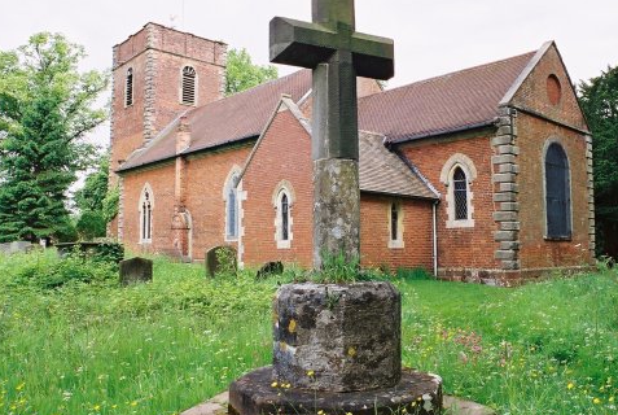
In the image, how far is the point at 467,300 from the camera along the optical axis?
12488 millimetres

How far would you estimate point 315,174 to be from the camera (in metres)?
4.43

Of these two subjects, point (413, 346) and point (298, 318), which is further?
point (413, 346)

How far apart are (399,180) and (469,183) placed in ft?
7.01

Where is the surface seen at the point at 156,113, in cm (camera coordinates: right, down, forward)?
(-856, -527, 3112)

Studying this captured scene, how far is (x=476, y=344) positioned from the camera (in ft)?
23.3

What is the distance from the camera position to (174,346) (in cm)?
657

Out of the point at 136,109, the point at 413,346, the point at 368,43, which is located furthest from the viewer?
the point at 136,109

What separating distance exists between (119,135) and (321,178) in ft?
105

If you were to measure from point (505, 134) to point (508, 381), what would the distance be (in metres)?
12.4

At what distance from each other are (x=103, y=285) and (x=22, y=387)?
7.87 metres

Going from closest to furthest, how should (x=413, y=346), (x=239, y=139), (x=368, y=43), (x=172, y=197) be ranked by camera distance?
(x=368, y=43)
(x=413, y=346)
(x=239, y=139)
(x=172, y=197)

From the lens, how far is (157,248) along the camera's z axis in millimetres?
27426

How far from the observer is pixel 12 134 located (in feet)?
112

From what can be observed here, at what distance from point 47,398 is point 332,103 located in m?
3.31

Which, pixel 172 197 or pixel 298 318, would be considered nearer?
pixel 298 318

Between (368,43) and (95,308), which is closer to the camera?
(368,43)

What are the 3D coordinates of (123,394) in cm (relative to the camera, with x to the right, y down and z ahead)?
(-158, 160, 481)

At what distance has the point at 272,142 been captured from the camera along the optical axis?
719 inches

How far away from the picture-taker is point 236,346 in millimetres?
6461

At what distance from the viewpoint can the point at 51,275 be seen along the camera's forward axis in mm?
12612

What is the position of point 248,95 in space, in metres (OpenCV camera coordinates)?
(-3.00, -5.53, 27.35)

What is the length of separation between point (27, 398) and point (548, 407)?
4.09m
